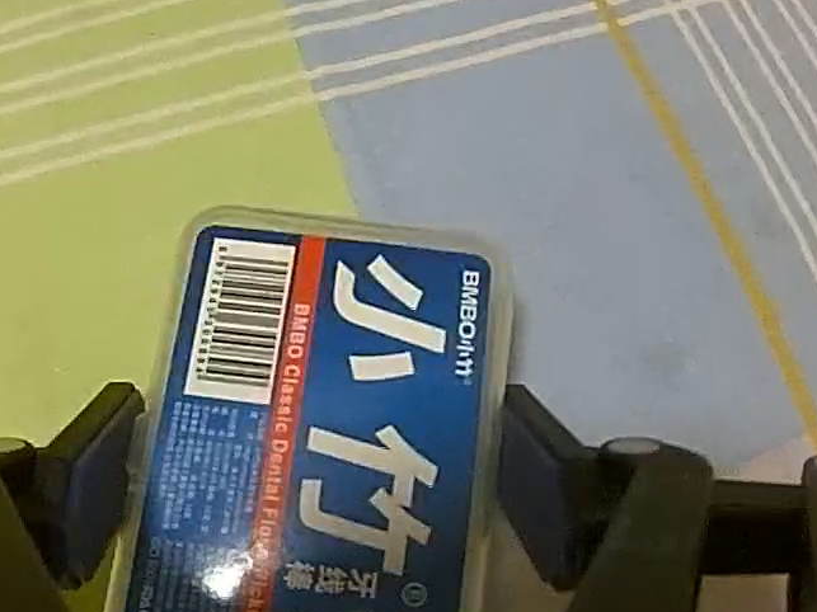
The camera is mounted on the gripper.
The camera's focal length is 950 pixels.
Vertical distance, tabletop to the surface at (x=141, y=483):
4 centimeters
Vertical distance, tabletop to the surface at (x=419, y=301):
4 centimeters
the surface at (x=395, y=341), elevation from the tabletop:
4 centimeters
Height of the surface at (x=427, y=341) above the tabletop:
4 centimeters
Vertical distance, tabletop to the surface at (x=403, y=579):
4 centimeters
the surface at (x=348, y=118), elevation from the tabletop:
0 centimeters
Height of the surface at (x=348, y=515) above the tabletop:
4 centimeters
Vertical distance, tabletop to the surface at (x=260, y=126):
0 centimeters
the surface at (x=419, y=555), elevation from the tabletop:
4 centimeters
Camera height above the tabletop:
17 centimeters
